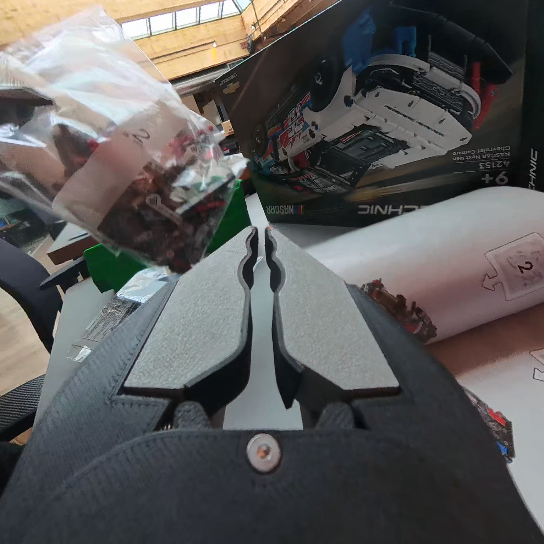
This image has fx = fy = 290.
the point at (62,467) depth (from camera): 2 inches
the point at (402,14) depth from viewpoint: 10 inches
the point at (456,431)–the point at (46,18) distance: 238 inches
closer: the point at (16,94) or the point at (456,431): the point at (456,431)
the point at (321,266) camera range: 4 inches
